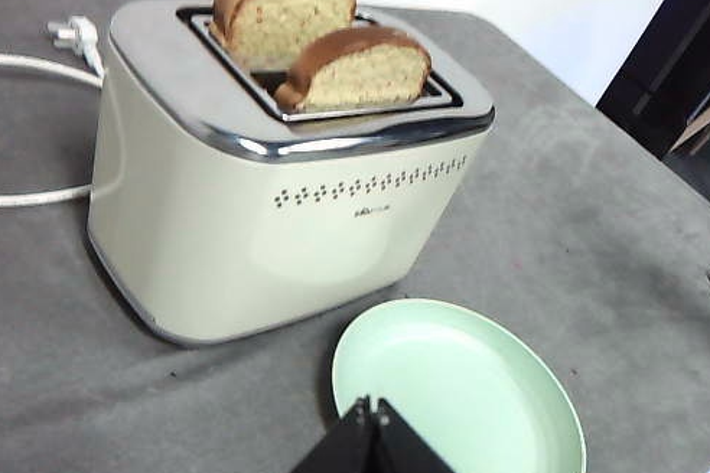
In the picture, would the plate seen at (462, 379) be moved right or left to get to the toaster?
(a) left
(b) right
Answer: a
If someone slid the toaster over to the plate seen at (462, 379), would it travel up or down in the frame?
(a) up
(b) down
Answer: b
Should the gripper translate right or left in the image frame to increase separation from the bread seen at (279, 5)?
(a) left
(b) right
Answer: b
